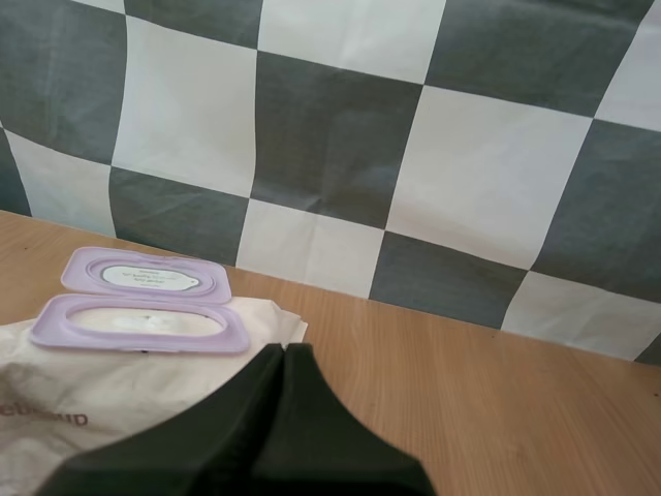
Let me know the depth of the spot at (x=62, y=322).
8.6 inches
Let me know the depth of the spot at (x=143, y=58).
16.0 inches
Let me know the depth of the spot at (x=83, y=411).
7.9 inches
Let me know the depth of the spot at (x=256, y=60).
14.9 inches
